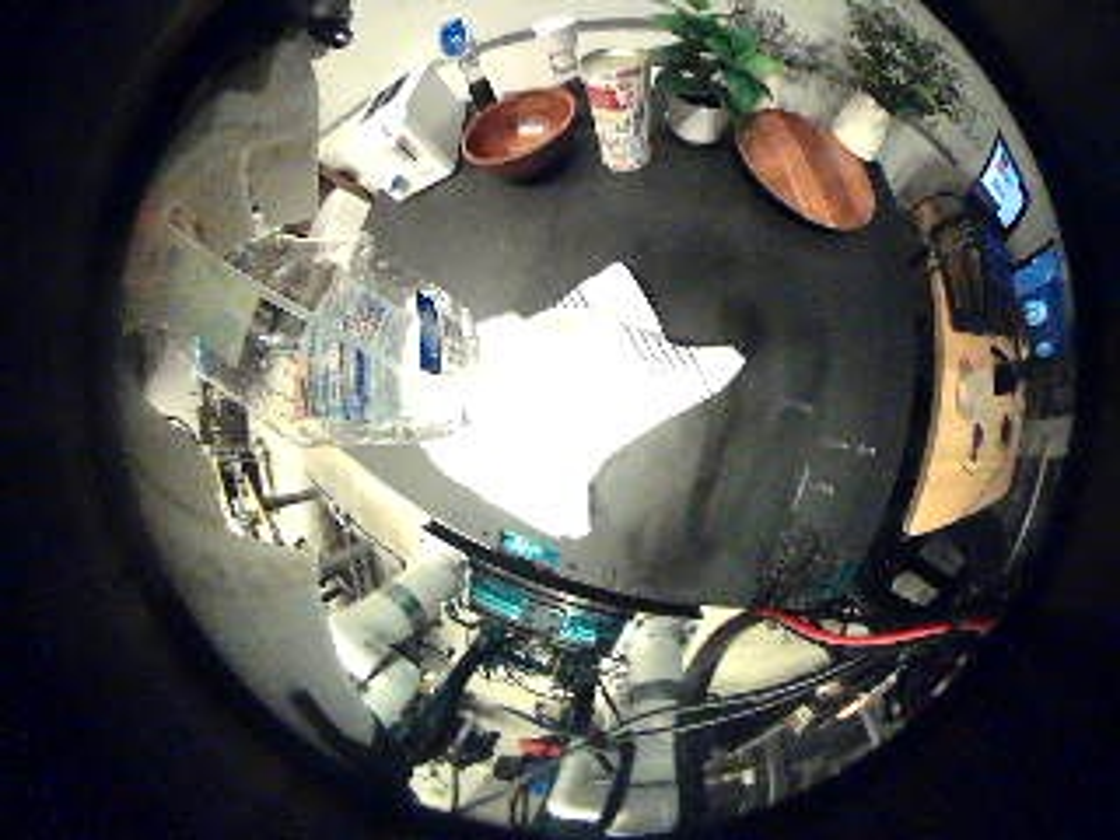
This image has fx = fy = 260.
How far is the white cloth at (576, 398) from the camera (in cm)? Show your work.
Actual size: about 21.9 cm
Edge pixels: (490, 318), (626, 445)
Apparent size = sqrt((626 - 490)^2 + (445 - 318)^2) = 186 px
Distance from the camera = focal length * actual size / apparent size = 260 * 21.9 / 186 = 30.6 cm
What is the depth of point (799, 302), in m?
0.30
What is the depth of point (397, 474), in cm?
37.6
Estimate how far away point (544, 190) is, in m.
0.38
